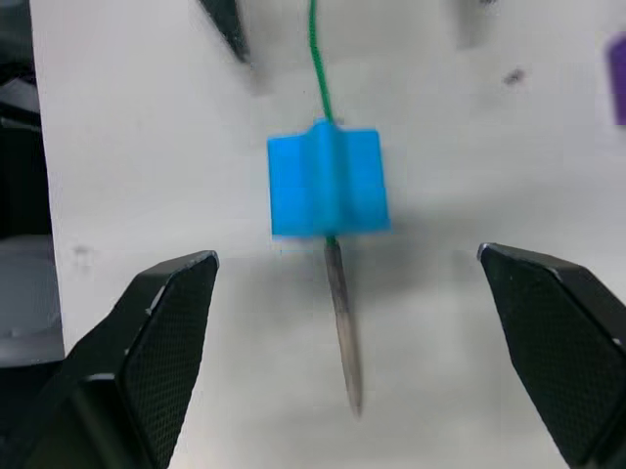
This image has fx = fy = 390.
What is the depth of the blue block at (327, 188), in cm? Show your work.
Real size ≈ 3.2 cm
Endpoints: (322, 120), (331, 235)
Size in pixels = √((331 - 322)² + (235 - 120)²) = 115 px
Distance from the camera = focal length × real size / size in pixels = 390 × 3.2 / 115 = 10.9 cm
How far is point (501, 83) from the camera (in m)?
0.13
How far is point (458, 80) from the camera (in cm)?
13.0
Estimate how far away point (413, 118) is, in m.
0.13
